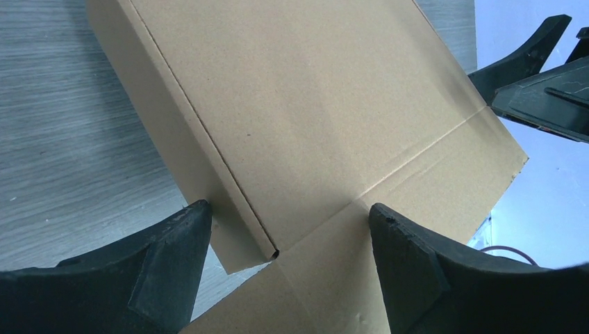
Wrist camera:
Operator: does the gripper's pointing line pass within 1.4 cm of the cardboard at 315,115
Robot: No
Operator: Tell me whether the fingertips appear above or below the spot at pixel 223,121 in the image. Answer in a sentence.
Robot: In the image, the fingertips are below the spot at pixel 223,121.
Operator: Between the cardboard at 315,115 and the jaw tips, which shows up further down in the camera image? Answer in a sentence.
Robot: The jaw tips are further down in the camera image.
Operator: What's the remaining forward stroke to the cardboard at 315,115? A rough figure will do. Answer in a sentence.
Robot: Along the gripper's pointing direction, the cardboard at 315,115 lies ahead of the fingertips by 4 cm.
